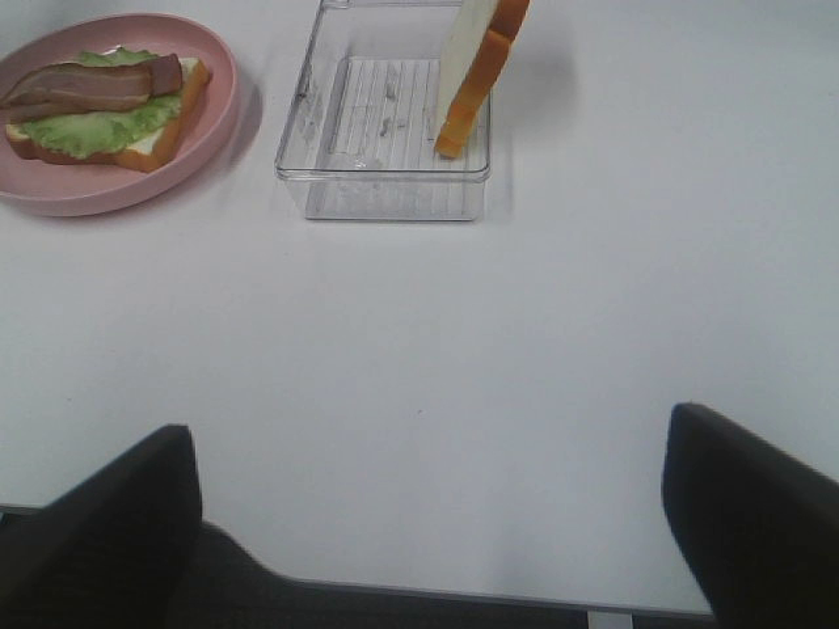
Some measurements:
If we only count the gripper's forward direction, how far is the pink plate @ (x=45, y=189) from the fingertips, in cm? 35.4
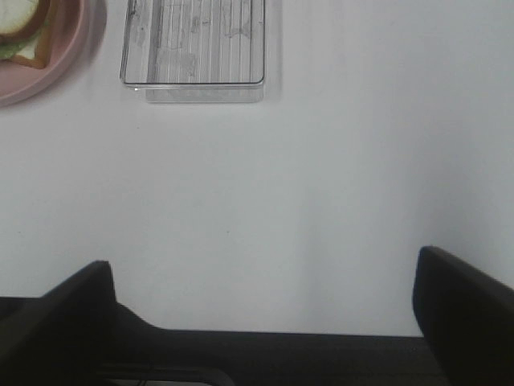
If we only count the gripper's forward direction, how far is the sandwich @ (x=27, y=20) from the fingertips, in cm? 32.9
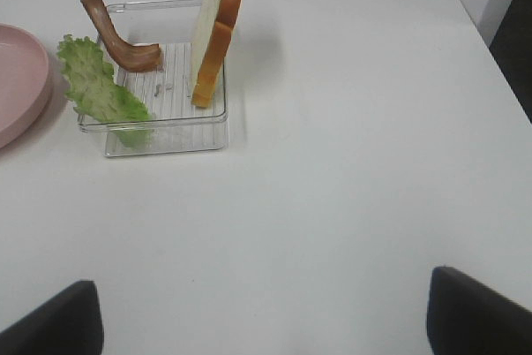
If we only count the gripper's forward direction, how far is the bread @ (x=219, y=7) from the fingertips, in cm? 30.2
